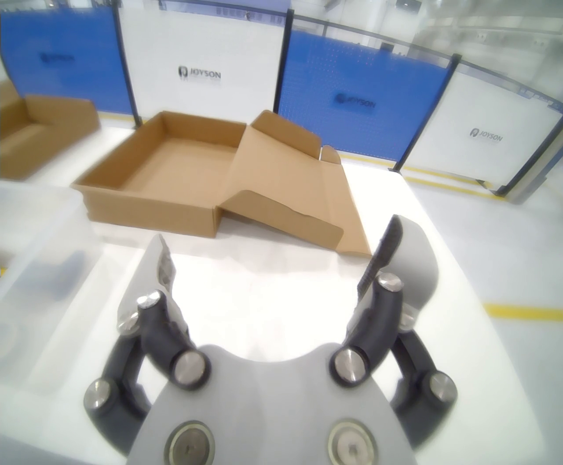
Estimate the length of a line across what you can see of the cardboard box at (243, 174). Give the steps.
Physical size: about 49.1 cm
Endpoints: (106, 158), (348, 187)
Size in pixels = sqrt((348 - 106)^2 + (187 - 158)^2) = 244 px
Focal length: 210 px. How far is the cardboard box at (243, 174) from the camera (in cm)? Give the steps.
Distance from the camera = focal length * physical size / size in pixels = 210 * 49.1 / 244 = 42.3 cm
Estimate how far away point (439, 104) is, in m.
2.007
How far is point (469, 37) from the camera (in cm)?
162.5
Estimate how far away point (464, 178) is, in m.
2.610
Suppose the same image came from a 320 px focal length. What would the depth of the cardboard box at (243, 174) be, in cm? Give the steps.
Distance from the camera = focal length * physical size / size in pixels = 320 * 49.1 / 244 = 64.4 cm
